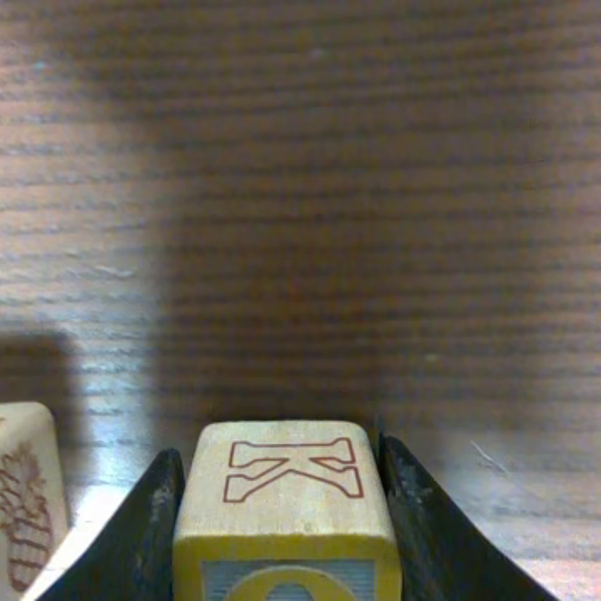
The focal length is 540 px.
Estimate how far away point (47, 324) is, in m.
0.104
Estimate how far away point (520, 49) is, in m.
0.093
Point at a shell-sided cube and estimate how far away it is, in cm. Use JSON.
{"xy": [282, 536], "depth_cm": 7.0}
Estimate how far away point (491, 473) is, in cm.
10.2
